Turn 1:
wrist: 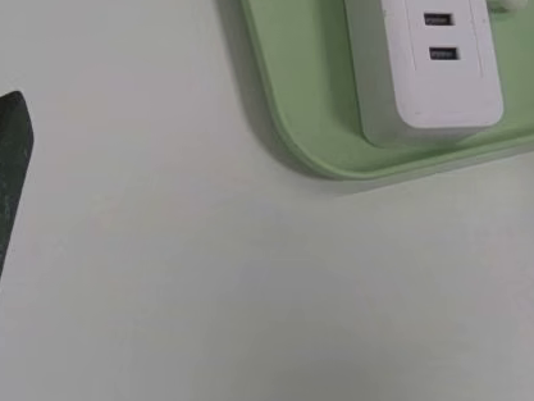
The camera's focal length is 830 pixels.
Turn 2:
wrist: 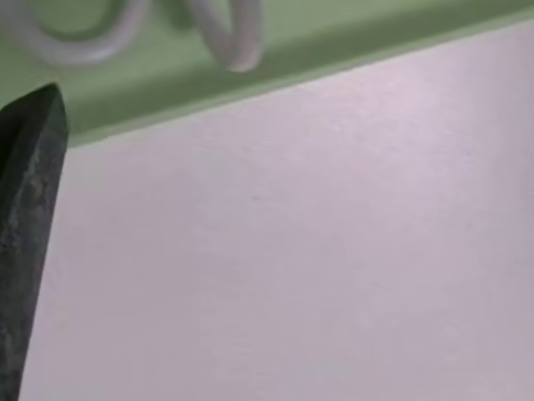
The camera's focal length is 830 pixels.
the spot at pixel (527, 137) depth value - 24.1 cm
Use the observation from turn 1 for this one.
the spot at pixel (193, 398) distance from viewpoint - 29.4 cm
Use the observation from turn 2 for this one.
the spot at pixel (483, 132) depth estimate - 23.7 cm
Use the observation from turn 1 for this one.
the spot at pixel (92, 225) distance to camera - 29.2 cm
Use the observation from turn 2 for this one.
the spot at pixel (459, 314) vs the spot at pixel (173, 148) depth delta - 4.4 cm
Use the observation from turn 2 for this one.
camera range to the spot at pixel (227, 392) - 24.8 cm
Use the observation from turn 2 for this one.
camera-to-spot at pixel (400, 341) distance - 25.7 cm
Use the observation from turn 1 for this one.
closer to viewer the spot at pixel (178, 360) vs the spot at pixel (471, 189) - the spot at pixel (178, 360)
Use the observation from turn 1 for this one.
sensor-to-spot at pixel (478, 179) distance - 34.9 cm
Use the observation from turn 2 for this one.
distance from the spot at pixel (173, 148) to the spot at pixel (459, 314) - 10.6 cm
